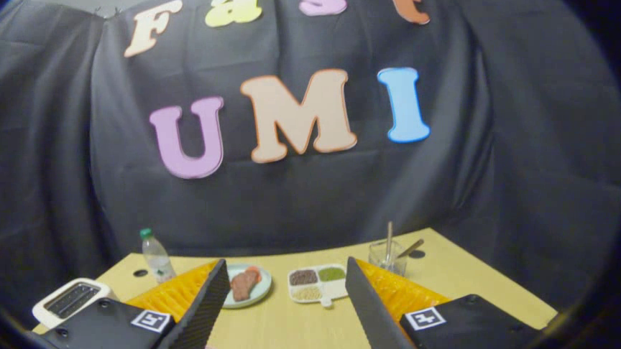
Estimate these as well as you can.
1. Which sits further from the lens, the wooden table at (280, 340) or the spot at pixel (267, 64)?
Options: the wooden table at (280, 340) | the spot at pixel (267, 64)
the spot at pixel (267, 64)
2. Let me check the distance from the wooden table at (280, 340) to the spot at pixel (238, 54).
Options: 1731mm | 985mm | 3041mm | 561mm
985mm
3. Give me the depth of the spot at pixel (238, 54).
Options: 731mm | 293mm | 463mm | 1155mm
731mm
4. What depth would a depth sensor at the camera report for the spot at pixel (292, 34)?
Options: 1109mm | 2470mm | 1655mm | 743mm
743mm
5. what depth is the spot at pixel (108, 92) at
Options: 666mm | 68mm | 312mm | 146mm
666mm
